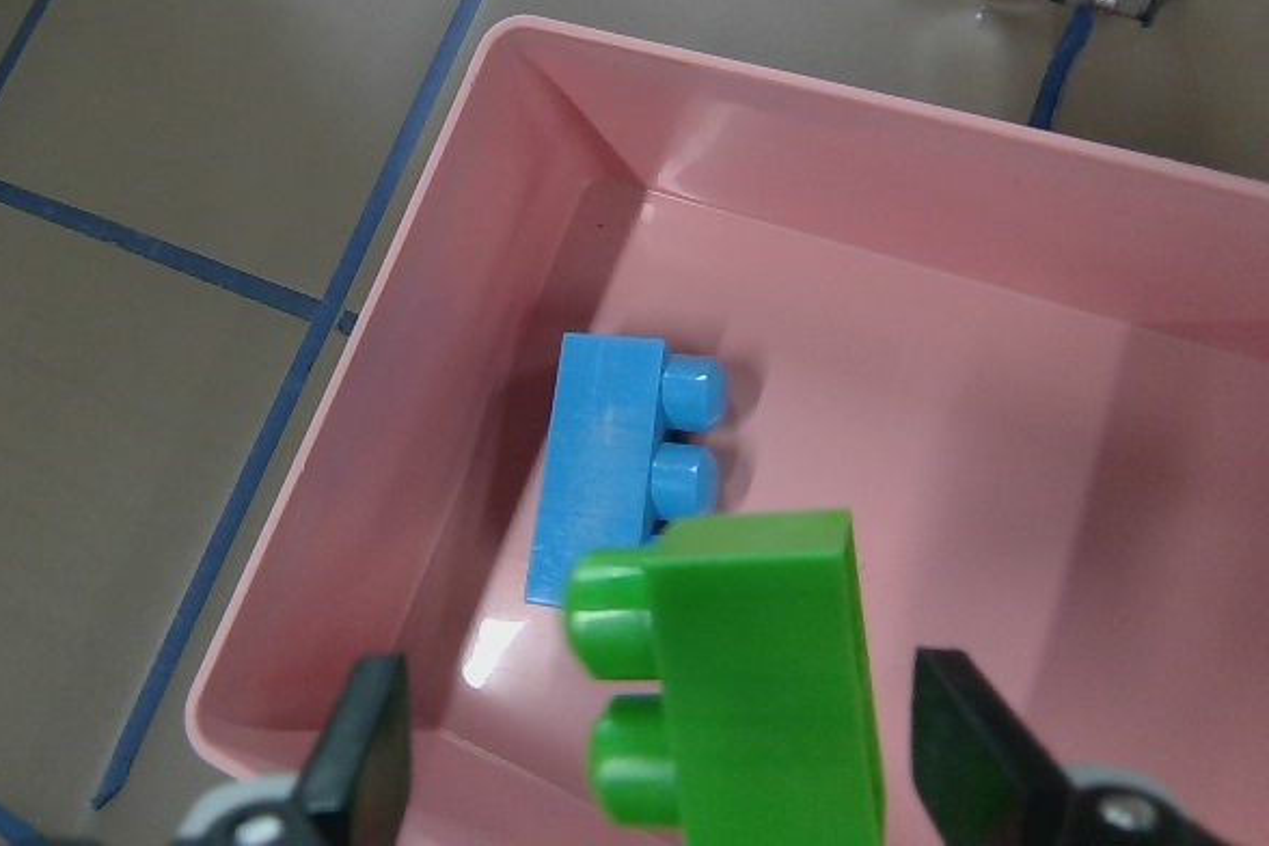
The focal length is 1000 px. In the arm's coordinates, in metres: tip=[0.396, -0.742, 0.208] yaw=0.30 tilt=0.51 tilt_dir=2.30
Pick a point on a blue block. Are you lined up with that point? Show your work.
Blue block: pixel (618, 478)
Where the gripper would land: (673, 692)
Offset right in the image ≈ -0.040 m
Offset up in the image ≈ 0.071 m
Image right, in the arm's axes = (cos(yaw), sin(yaw)) = (cos(0.30), sin(0.30)) = (0.955, 0.296)
Image up, in the arm's axes = (-sin(yaw), cos(yaw)) = (-0.296, 0.955)
Move = offset right × image right + offset up × image up = -0.040 × (0.955, 0.296) + 0.071 × (-0.296, 0.955) = (-0.059, 0.056) m
Target = tip + move = (0.396, -0.742) + (-0.059, 0.056) = (0.337, -0.686) m
Distance to move = √((-0.059)² + 0.056²) = 0.081 m
Lined up (within 0.02 m)? 0.081 ≥ 0.02, so no
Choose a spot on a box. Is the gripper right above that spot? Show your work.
Box: pixel (989, 333)
Where the gripper would land: (673, 692)
Offset right in the image ≈ 0.090 m
Offset up in the image ≈ 0.119 m
Image right, in the arm's axes = (cos(yaw), sin(yaw)) = (cos(0.30), sin(0.30)) = (0.955, 0.296)
Image up, in the arm's axes = (-sin(yaw), cos(yaw)) = (-0.296, 0.955)
Move = offset right × image right + offset up × image up = 0.090 × (0.955, 0.296) + 0.119 × (-0.296, 0.955) = (0.051, 0.140) m
Target = tip + move = (0.396, -0.742) + (0.051, 0.140) = (0.447, -0.602) m
Distance to move = √(0.051² + 0.140²) = 0.149 m
Lined up (within 0.02 m)? 0.149 ≥ 0.02, so no
